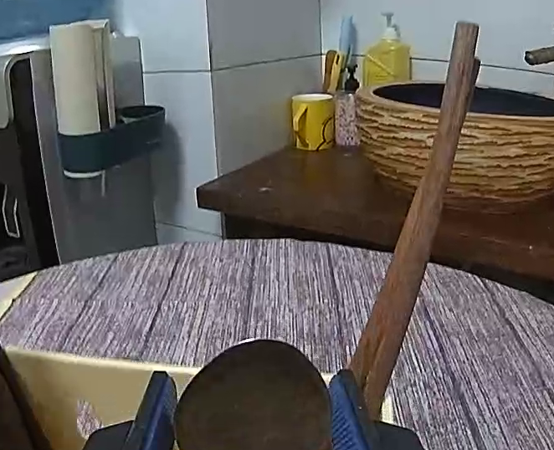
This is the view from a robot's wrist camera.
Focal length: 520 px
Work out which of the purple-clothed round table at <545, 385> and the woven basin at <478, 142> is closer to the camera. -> The purple-clothed round table
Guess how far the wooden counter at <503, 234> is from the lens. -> 612 millimetres
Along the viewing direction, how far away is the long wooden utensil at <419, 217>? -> 138 millimetres
